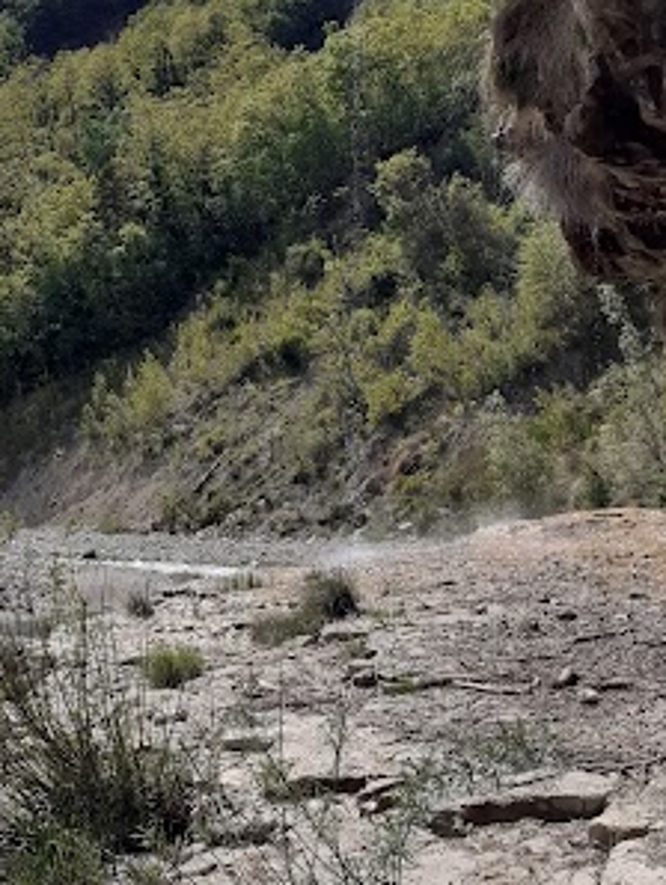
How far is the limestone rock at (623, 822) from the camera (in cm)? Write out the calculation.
Edge pixels: (588, 835), (648, 814)
Actual size ≈ 22.2 cm
Apparent size = √((648 - 588)² + (835 - 814)²) = 64 px
Focal length ≈ 1610 px
Distance from the camera = focal length × actual size / apparent size = 1610 × 22.2 / 64 = 558.5 cm
